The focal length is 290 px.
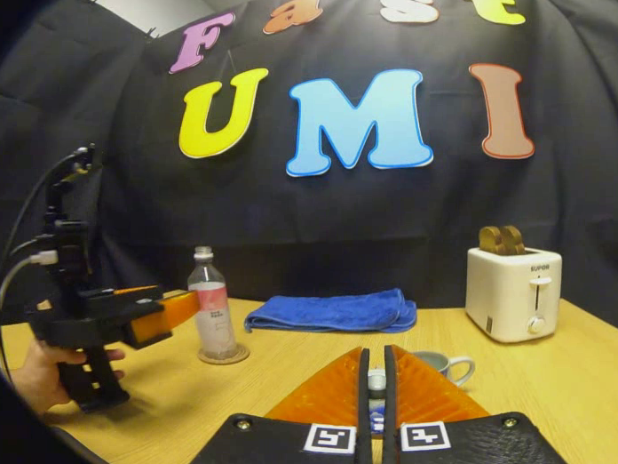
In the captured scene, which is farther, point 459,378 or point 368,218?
point 368,218

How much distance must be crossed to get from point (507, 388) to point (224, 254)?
722 mm

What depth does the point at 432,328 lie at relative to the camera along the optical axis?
48.3cm

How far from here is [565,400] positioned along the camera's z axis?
0.159 metres

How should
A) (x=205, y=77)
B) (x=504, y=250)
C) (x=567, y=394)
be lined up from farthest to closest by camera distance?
(x=205, y=77) → (x=504, y=250) → (x=567, y=394)

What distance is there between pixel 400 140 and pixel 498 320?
48.4cm

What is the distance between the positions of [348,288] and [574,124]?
77.9cm

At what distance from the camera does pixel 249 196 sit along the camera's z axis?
71.4 cm

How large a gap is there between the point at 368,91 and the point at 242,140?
362 mm

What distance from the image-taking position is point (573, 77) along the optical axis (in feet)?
1.319

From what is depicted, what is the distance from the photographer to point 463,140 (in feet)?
1.824

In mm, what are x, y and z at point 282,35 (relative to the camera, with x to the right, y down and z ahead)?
(-138, -740, 736)

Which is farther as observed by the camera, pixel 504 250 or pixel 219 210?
pixel 219 210

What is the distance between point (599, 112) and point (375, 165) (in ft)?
2.136

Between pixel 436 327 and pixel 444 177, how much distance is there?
37.4 cm

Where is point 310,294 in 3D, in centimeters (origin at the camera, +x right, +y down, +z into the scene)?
(-0.1, 17.9, 70.1)

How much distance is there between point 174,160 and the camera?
78.7cm

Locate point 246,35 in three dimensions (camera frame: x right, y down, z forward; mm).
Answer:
(-288, -802, 787)

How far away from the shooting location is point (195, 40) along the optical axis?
87.9cm

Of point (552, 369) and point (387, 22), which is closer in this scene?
point (552, 369)

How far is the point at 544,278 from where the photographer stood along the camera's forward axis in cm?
30.7

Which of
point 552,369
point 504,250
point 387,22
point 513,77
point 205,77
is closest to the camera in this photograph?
point 552,369

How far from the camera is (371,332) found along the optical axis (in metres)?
0.509
